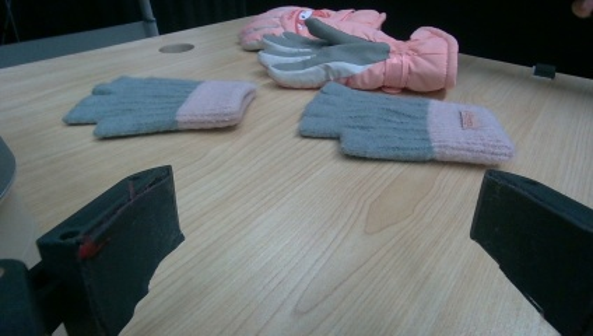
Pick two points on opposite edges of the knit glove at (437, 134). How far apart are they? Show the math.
True size ~ 15.4 cm
Edges: (304, 113), (513, 146)
Size in the image = sqrt((513 - 304)**2 + (146 - 113)**2) = 212 px
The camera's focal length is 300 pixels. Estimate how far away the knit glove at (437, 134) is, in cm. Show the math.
Depth = focal length * true size / size in the image = 300 * 15.4 / 212 = 21.8 cm
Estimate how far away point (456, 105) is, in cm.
25.5
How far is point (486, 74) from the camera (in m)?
0.362
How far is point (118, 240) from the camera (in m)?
0.063
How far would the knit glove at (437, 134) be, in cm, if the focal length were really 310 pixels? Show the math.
Depth = focal length * true size / size in the image = 310 * 15.4 / 212 = 22.5 cm
